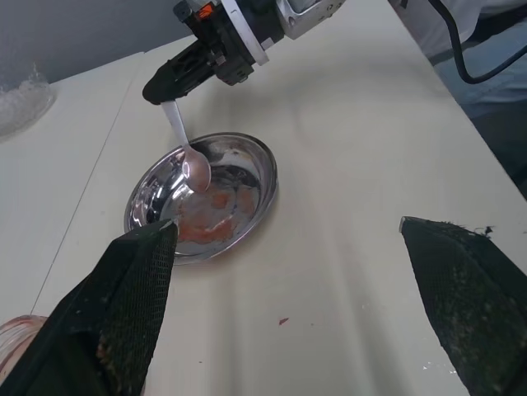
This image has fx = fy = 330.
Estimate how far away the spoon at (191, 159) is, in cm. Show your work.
Physical span ≈ 9.2 cm
Endpoints: (169, 102), (204, 191)
Span in pixels = √((204 − 169)² + (191 − 102)²) = 96 px
Depth = focal length × physical span / span in pixels = 330 × 9.2 / 96 = 31.6 cm
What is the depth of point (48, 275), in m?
0.308
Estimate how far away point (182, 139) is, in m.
0.323
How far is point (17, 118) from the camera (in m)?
0.536
